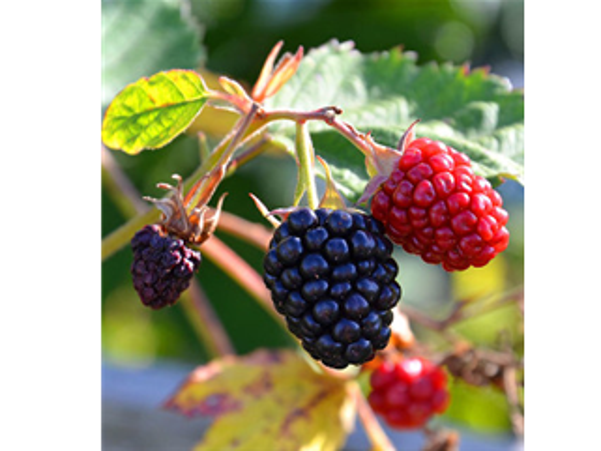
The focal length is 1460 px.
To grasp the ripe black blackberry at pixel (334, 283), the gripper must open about 0.7 inches.
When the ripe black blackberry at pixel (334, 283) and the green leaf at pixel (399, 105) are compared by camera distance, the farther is the green leaf.
